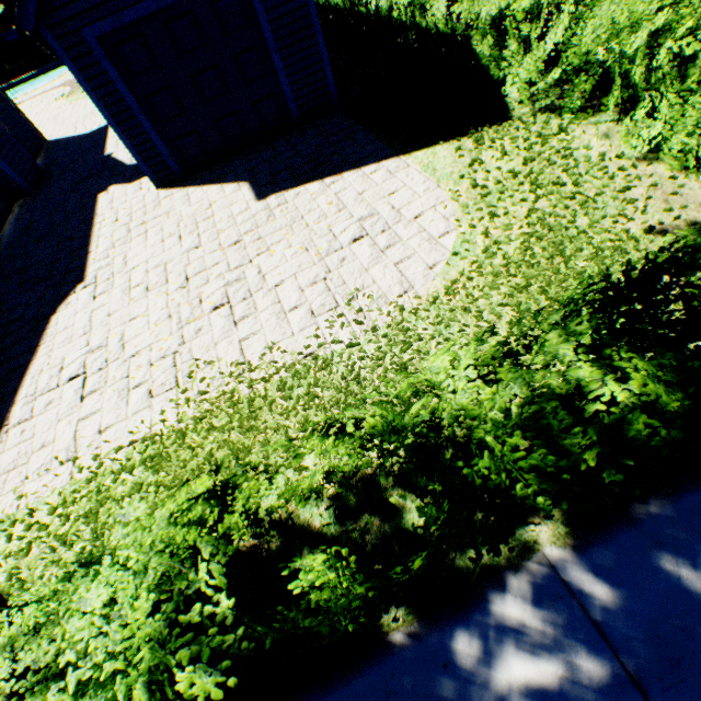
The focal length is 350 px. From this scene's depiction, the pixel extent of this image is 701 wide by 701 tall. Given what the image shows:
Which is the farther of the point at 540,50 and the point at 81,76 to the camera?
the point at 81,76

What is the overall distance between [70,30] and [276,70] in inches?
156

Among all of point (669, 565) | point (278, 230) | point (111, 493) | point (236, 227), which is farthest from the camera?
point (236, 227)

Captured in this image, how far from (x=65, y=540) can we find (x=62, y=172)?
1322 cm

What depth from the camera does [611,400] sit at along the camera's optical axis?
2119 mm

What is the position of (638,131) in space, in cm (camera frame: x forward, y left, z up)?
(504, -413, 314)

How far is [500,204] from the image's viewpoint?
5.38m

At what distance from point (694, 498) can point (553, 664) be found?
1641mm

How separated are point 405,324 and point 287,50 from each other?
7.77 m

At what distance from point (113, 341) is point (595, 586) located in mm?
6854

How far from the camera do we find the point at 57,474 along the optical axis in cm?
447

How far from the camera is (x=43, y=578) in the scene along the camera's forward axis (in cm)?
375

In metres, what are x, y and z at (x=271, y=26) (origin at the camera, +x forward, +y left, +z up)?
(7.67, 1.74, 7.08)

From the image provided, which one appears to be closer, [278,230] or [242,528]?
[242,528]

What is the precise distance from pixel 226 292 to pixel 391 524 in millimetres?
4376

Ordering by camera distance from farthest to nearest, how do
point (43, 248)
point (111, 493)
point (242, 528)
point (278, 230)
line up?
point (43, 248) > point (278, 230) > point (111, 493) > point (242, 528)

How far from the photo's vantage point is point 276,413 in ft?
13.7

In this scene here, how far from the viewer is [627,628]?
2.39 meters

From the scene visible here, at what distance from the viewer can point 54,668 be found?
7.25 feet

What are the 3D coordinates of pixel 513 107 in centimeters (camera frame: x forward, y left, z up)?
(693, -322, 480)

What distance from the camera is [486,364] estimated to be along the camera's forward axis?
2441mm

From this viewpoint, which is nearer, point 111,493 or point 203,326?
point 111,493

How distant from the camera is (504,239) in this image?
4836 mm
